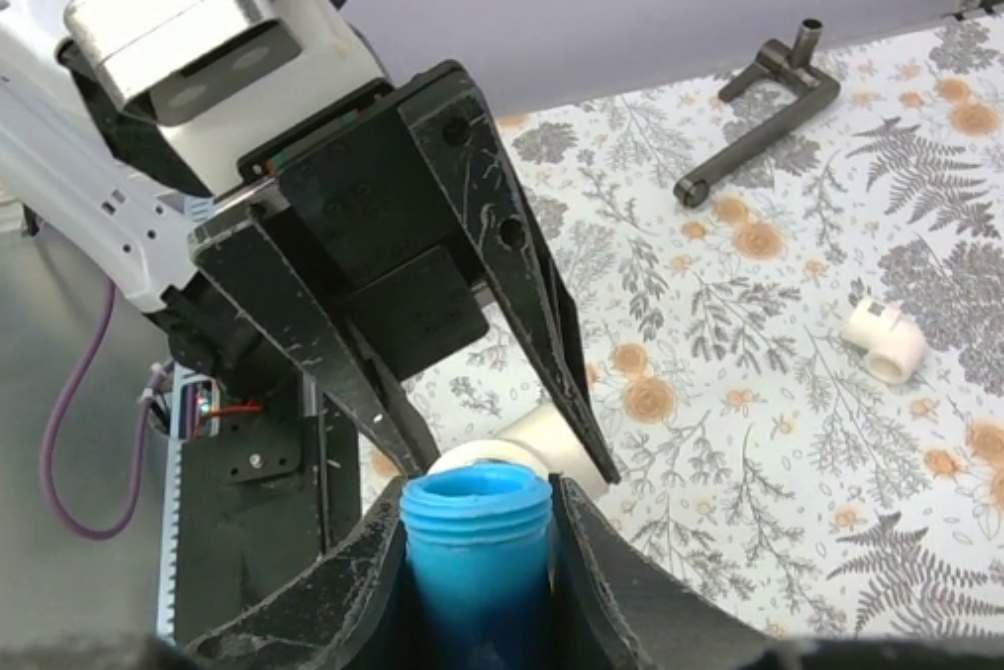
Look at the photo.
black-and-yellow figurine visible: No
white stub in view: Yes
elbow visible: Yes
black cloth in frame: No
